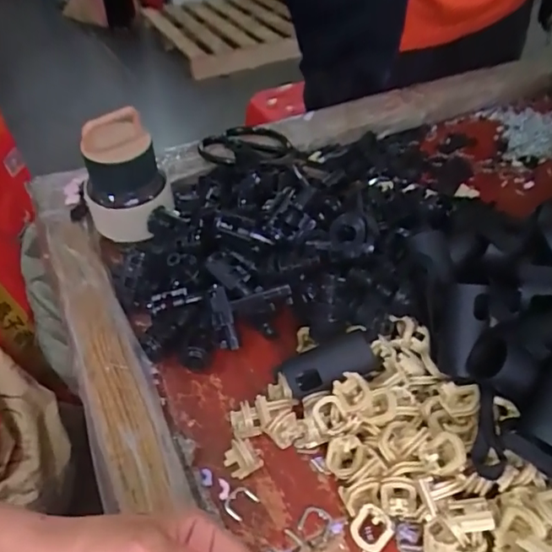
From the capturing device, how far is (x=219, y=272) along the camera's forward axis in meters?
0.42

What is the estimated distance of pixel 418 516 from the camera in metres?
0.31

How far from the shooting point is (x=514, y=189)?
57.3 cm

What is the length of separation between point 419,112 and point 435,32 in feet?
0.48

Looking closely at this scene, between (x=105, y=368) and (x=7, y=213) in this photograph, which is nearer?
(x=105, y=368)

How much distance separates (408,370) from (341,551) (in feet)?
0.41

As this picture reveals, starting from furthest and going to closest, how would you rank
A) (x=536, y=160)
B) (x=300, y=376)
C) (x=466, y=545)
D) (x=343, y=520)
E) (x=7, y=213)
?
(x=7, y=213) > (x=536, y=160) > (x=300, y=376) > (x=343, y=520) > (x=466, y=545)

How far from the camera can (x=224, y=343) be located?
423 mm

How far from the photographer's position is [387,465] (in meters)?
0.33

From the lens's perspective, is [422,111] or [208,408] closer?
[208,408]

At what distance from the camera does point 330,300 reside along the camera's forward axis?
38.2 cm

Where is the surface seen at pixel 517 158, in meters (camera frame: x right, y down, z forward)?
(0.281, -0.137, 0.614)

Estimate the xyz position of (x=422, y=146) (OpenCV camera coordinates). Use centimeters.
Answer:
(17.8, -15.8, 64.4)

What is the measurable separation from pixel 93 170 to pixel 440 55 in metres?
0.47

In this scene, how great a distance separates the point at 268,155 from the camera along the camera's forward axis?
58.3 cm

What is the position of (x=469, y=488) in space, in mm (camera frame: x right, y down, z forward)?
(114, 125, 311)

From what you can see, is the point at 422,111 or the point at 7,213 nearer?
the point at 422,111

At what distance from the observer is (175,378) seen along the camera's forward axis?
0.41m

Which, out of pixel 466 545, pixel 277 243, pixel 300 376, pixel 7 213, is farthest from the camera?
pixel 7 213

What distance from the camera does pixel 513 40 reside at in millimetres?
744

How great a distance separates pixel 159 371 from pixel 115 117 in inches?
8.87

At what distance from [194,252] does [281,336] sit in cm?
11.5

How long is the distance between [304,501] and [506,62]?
680 millimetres
